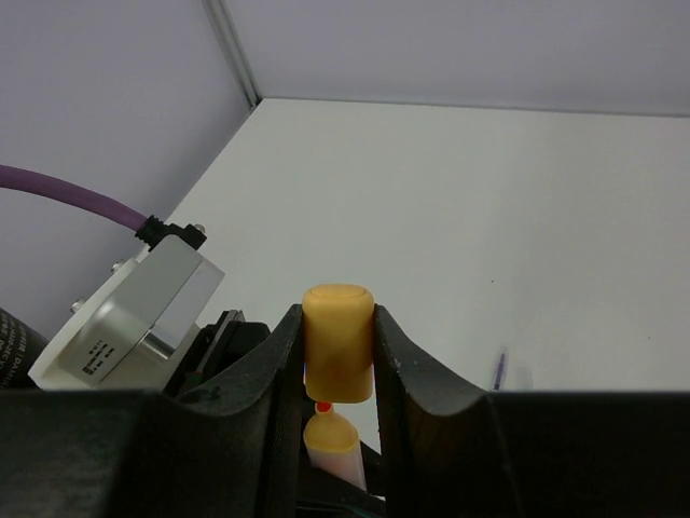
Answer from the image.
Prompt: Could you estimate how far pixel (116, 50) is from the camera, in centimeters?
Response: roughly 64.1 cm

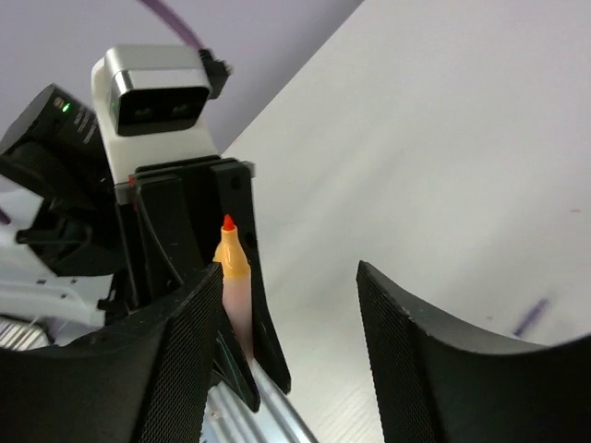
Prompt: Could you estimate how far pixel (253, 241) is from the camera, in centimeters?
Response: roughly 20.4 cm

